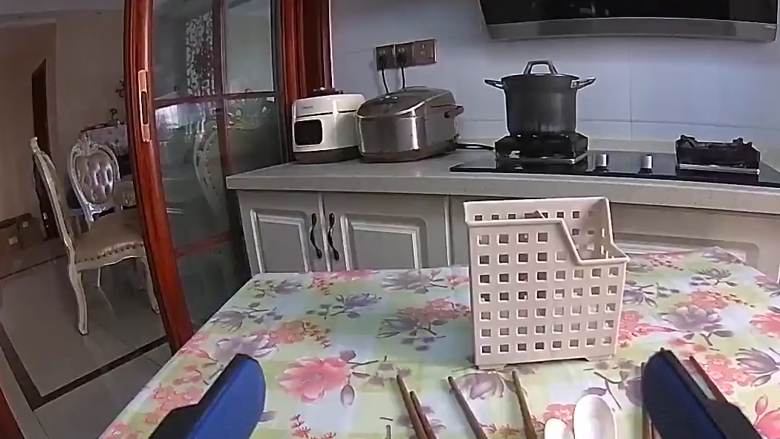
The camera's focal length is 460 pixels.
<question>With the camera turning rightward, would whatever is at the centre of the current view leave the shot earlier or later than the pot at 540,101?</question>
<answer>earlier</answer>
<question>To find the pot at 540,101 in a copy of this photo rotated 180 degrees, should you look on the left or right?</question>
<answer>left</answer>
